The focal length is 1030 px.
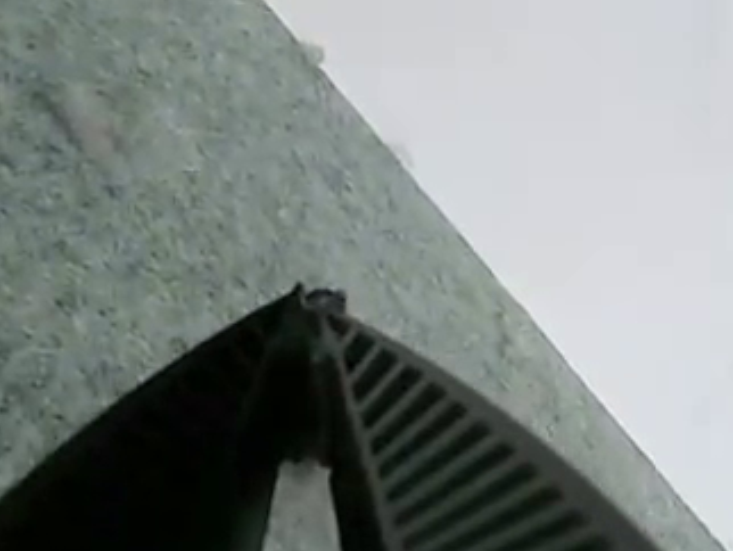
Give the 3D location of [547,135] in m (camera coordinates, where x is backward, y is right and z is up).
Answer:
(-0.467, 0.083, 0.064)

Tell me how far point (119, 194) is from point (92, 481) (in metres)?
0.221

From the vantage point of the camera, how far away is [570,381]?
514mm

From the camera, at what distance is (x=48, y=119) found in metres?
0.302

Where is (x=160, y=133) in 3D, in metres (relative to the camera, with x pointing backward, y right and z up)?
(-0.344, -0.070, 0.048)

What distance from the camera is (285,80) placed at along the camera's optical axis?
0.436 meters

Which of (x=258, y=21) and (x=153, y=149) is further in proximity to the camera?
(x=258, y=21)

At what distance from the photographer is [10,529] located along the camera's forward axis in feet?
0.302

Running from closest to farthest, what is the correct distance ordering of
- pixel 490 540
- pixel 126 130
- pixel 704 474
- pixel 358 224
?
pixel 490 540 → pixel 126 130 → pixel 358 224 → pixel 704 474

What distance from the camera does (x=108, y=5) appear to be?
0.358m

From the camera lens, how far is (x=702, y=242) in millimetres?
478

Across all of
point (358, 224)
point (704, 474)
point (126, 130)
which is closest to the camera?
point (126, 130)

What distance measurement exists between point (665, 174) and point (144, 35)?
24.2cm

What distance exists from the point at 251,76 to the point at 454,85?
0.328ft

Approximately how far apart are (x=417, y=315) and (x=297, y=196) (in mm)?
73

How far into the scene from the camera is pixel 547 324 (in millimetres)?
515

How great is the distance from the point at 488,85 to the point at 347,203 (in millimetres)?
92

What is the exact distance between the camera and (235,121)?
387 mm

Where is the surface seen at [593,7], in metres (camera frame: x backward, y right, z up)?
(-0.435, 0.098, 0.115)

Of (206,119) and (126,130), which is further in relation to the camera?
(206,119)

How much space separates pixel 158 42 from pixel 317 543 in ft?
0.614

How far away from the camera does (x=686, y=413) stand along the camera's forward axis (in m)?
0.524
